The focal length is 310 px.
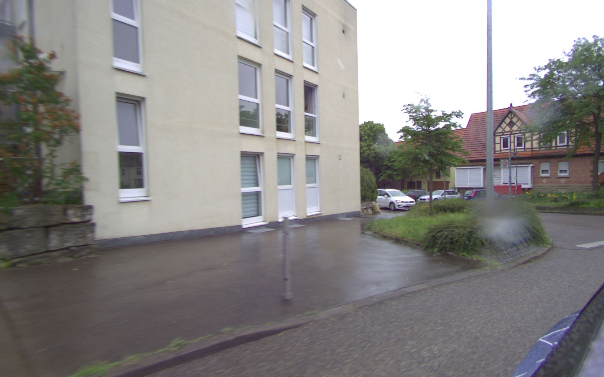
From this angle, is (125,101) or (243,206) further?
(243,206)

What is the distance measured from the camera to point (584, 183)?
28854mm

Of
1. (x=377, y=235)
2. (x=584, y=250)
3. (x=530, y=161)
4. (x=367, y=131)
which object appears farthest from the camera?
(x=367, y=131)

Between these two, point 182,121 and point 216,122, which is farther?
point 216,122

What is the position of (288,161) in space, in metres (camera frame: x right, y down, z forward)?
(-0.35, -0.81, 11.38)

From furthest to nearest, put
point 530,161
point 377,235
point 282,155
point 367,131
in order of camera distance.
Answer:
point 367,131, point 530,161, point 282,155, point 377,235

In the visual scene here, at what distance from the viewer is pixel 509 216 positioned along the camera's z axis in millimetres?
6729

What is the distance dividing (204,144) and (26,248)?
4.37 metres

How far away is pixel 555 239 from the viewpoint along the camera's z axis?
7502 millimetres

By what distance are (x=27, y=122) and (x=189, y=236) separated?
12.9 ft

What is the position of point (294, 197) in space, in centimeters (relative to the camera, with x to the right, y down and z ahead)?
(-12, 44, 1156)

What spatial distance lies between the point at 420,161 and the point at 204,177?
7334 millimetres

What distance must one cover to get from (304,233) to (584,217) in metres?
13.1

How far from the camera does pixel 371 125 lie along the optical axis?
4946 cm

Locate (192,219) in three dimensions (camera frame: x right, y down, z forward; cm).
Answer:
(-270, 86, 803)

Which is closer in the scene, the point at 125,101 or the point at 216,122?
the point at 125,101

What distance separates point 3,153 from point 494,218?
29.3ft

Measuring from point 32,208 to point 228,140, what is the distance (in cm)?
481

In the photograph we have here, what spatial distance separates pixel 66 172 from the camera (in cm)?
558

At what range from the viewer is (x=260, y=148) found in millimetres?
9986

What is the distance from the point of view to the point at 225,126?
8.86 metres

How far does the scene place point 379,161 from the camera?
1871 inches

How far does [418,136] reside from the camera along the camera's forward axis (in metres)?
11.4
